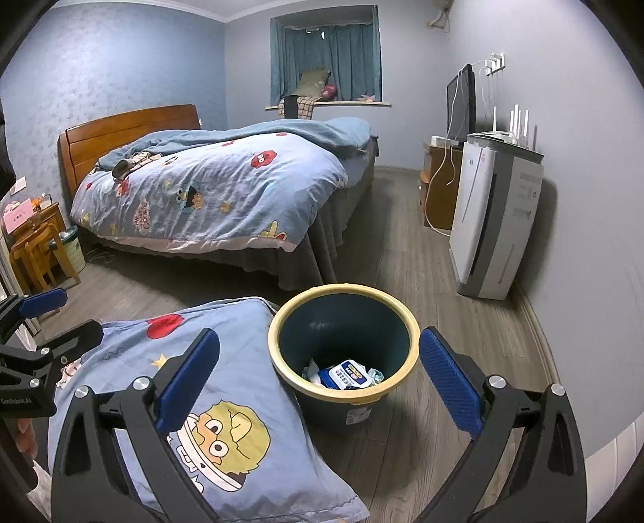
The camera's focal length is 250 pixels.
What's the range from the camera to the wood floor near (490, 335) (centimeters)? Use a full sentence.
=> From the lens, the wood floor near (490, 335) is about 66.9 centimeters away.
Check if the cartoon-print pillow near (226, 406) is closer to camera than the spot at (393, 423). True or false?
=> true
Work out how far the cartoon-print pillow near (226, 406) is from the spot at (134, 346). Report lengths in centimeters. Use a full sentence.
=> Between the cartoon-print pillow near (226, 406) and the spot at (134, 346), the distance is 26.1 centimeters.
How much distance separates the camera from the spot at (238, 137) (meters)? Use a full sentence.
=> The spot at (238, 137) lies at roughly 0.854 meters from the camera.
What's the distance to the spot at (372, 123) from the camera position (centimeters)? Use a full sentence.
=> In camera coordinates, the spot at (372, 123) has a depth of 266.3 centimeters.
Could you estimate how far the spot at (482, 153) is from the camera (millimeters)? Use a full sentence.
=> The distance between the lens and the spot at (482, 153) is 641 millimeters.
